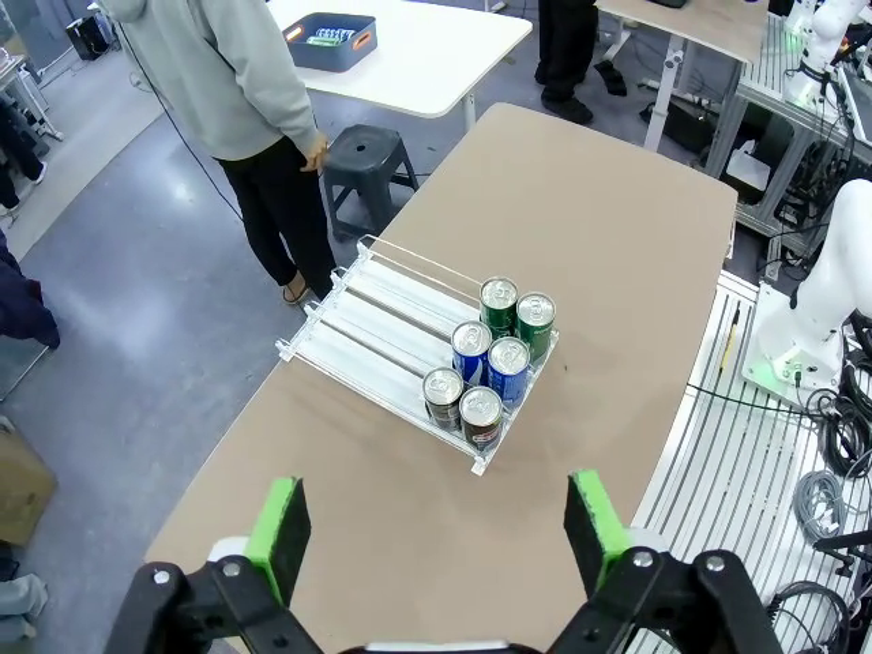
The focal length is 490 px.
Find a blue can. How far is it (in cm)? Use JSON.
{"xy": [510, 353], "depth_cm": 59.8}
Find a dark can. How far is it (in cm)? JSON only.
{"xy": [480, 402], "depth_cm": 58.9}
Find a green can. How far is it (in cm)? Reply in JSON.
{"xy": [537, 309], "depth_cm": 62.7}
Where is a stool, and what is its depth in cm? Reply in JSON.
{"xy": [368, 153], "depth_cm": 171.7}
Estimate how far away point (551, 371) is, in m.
0.73
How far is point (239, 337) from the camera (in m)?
1.88
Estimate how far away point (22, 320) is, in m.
1.66
